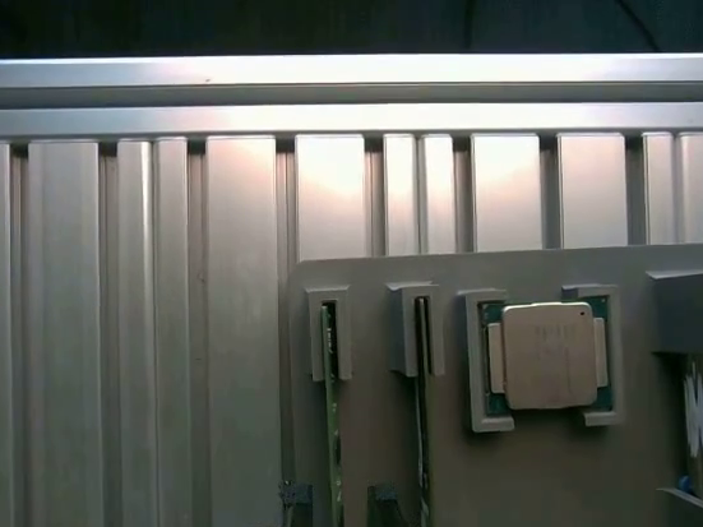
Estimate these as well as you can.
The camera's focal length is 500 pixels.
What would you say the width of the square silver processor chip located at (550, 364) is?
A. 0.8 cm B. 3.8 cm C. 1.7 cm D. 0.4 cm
B.

